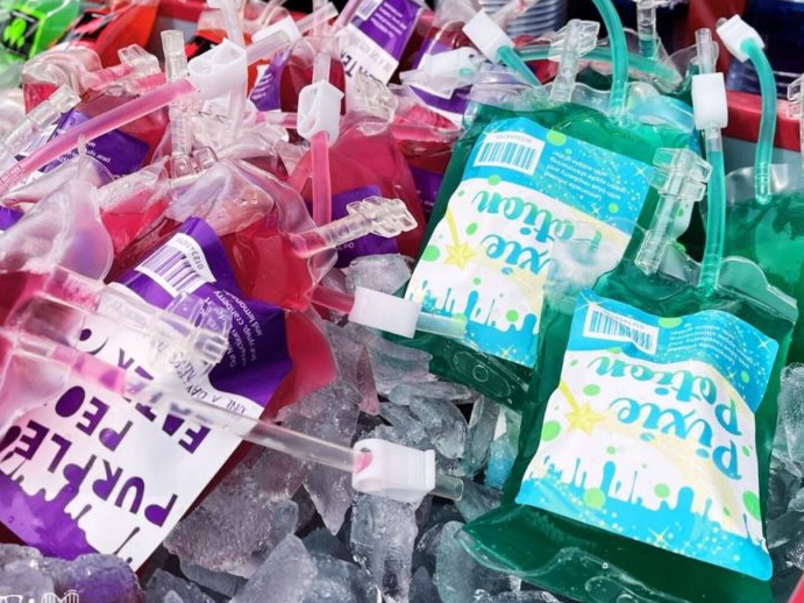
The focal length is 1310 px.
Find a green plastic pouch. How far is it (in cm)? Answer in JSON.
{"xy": [649, 444], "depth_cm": 44.5}
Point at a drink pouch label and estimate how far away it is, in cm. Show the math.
Position in the image: (122, 441)
Edge pixels: (27, 541), (244, 298)
Apparent size = √((244 − 27)² + (541 − 298)²) = 326 px
Real size ≈ 11.4 cm
Distance = focal length × real size / apparent size = 1310 × 11.4 / 326 = 45.8 cm
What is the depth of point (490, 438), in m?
0.530
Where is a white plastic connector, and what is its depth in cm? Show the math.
Position in the image: (395, 472)
Edge pixels: (358, 462), (434, 480)
Apparent size = √((434 − 358)² + (480 − 462)²) = 78 px
Real size ≈ 2.6 cm
Distance = focal length × real size / apparent size = 1310 × 2.6 / 78 = 43.7 cm
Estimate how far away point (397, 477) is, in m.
0.440
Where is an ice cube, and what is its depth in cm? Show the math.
Position in the image: (235, 523)
Edge pixels: (180, 559), (306, 474)
Apparent size = √((306 − 180)² + (559 − 474)²) = 152 px
Real size ≈ 5.5 cm
Distance = focal length × real size / apparent size = 1310 × 5.5 / 152 = 47.4 cm
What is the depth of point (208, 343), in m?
0.433
